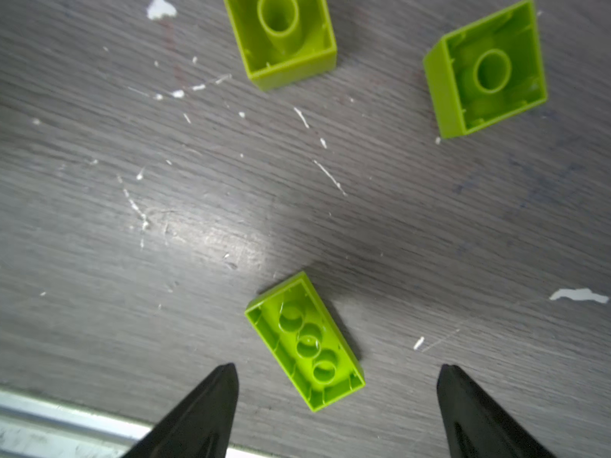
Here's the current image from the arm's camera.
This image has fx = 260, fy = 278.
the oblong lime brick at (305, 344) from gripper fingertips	40 millimetres
